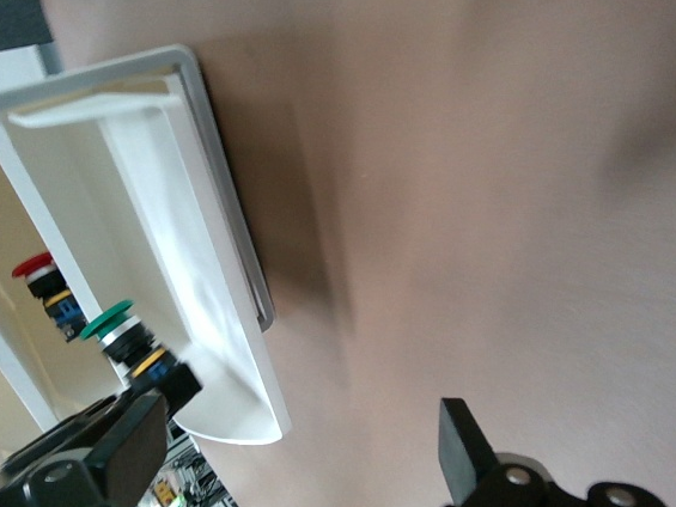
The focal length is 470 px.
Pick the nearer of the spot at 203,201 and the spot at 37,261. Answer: The spot at 203,201
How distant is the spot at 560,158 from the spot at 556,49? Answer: Approximately 4.2cm
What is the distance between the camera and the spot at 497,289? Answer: Approximately 24.5cm
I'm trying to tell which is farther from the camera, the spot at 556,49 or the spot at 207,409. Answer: The spot at 207,409
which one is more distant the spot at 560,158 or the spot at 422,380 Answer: The spot at 422,380
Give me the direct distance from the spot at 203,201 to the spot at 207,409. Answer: Approximately 20.7cm
